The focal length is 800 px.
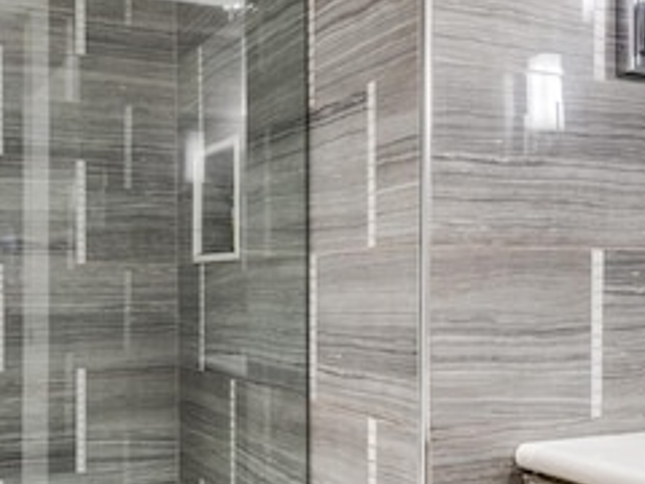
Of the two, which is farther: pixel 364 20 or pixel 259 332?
pixel 259 332

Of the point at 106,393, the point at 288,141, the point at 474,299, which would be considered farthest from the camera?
the point at 106,393

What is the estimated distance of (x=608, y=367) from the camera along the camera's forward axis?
4.63 feet

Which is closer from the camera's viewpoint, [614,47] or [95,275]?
[614,47]

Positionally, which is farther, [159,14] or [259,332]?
[159,14]

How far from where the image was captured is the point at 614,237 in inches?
56.7

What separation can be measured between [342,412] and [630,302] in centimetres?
54

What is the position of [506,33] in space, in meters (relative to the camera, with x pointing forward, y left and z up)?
(1.37, -0.29, 0.33)

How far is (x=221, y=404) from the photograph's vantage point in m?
1.94

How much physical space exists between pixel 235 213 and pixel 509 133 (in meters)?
0.77

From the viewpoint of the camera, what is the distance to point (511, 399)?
52.0 inches

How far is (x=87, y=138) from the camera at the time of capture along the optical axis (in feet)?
6.86

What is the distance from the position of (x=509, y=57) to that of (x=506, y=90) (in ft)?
0.18

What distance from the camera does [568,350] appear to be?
1376mm

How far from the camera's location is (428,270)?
128 cm

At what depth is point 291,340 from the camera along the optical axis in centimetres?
169

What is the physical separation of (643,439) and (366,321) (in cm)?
50

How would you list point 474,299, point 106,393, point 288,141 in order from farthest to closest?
point 106,393 > point 288,141 > point 474,299

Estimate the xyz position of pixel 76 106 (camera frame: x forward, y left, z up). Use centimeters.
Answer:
(208, 64, 35)

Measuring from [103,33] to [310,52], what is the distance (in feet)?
2.34

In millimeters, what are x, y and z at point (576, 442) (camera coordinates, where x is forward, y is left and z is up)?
(1332, -412, -333)

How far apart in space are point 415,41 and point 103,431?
131 centimetres

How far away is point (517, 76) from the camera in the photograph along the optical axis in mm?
1375
